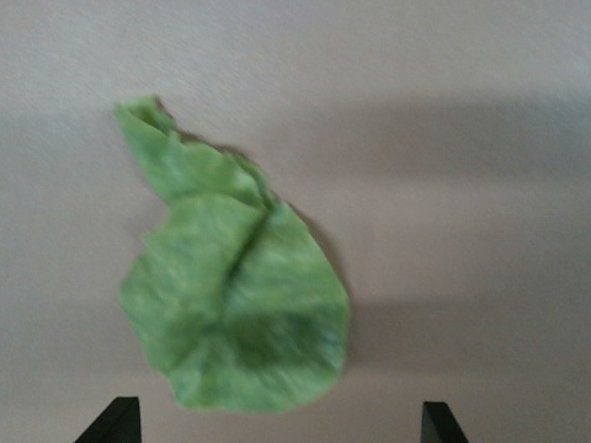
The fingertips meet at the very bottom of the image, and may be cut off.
Q1. Distance of the lettuce near column 237, row 300 from the gripper fingertips?
A: 6.6cm
B: 3.3cm
C: 1.6cm
A1. A: 6.6cm

